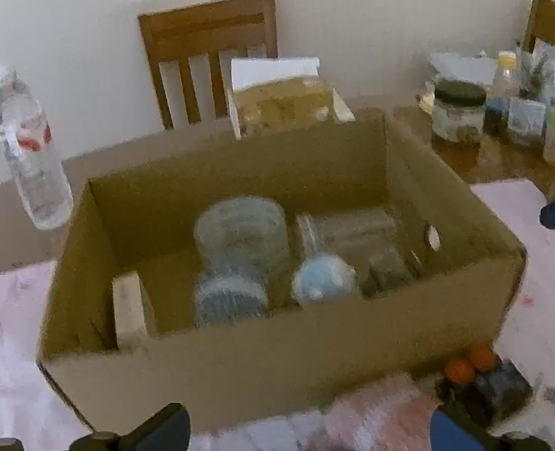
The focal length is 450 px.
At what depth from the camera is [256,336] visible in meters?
0.225

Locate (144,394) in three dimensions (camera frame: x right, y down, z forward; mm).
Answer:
(-78, 94, 238)

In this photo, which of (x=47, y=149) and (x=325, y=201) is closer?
(x=325, y=201)

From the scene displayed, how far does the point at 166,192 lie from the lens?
1.335 feet

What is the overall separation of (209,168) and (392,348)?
233 mm

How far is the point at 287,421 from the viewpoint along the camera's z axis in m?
0.282

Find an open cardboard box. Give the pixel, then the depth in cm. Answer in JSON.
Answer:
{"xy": [292, 364], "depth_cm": 24.6}

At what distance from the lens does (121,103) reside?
51.88 inches

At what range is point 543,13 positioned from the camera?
1.190 m

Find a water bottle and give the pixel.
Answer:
(28, 164)

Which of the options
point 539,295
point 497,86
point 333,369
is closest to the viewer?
point 333,369

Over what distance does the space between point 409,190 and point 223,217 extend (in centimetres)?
17.3

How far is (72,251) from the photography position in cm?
31.1

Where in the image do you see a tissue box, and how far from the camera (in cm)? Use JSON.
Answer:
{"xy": [285, 100], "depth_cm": 57.7}

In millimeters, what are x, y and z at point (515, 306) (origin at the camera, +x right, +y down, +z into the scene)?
(200, 63, 337)

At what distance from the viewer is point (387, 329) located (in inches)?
9.62

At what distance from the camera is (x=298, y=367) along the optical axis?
250mm

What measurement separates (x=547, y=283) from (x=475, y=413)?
6.86 inches

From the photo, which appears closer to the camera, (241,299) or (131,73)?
(241,299)

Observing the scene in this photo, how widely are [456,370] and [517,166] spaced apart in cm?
37.0
